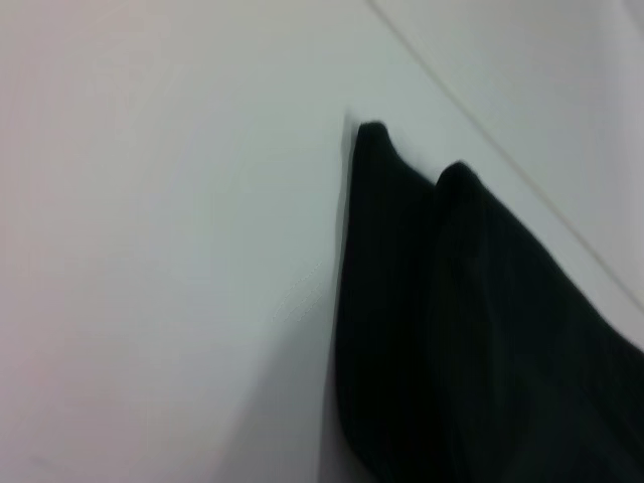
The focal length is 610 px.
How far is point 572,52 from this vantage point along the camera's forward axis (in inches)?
22.72

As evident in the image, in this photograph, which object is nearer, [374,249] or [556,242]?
[374,249]

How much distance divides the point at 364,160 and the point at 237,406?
0.432 ft

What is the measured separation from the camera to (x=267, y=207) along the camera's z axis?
227 mm

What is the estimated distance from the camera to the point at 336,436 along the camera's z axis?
219 mm

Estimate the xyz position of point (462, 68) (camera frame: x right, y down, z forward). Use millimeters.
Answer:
(90, -108, 378)

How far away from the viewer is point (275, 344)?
210mm

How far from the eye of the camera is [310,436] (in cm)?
21.0

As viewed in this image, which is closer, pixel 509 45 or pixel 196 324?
pixel 196 324

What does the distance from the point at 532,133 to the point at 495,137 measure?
0.220 feet

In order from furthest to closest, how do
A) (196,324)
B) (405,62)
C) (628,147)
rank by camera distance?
(628,147)
(405,62)
(196,324)

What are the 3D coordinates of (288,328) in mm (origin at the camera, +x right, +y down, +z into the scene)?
(-10, 30, 217)

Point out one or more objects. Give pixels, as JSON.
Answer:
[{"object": "black shirt", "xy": [453, 333]}]

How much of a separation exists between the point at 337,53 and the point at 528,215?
174 mm

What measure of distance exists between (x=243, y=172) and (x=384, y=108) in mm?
110

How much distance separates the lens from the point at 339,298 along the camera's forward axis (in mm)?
243

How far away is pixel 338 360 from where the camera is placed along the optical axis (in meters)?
0.234

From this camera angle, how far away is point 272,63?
25.2 cm
